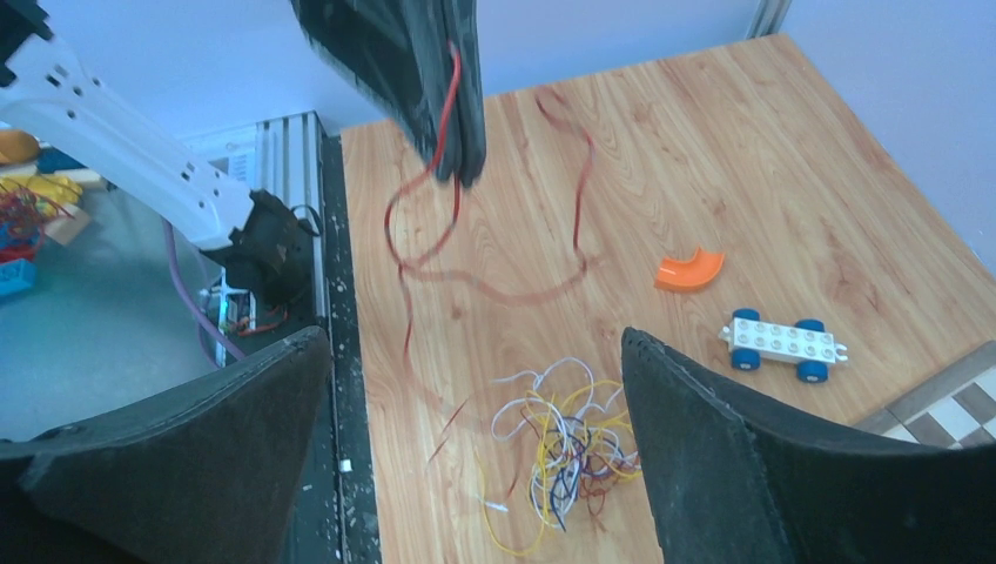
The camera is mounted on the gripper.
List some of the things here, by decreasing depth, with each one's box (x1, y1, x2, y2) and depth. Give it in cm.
yellow toy: [0, 174, 82, 219], 69.2 cm
orange curved pipe: [654, 248, 725, 291], 56.9 cm
white toy car: [719, 308, 848, 383], 50.4 cm
checkered board: [856, 342, 996, 449], 46.6 cm

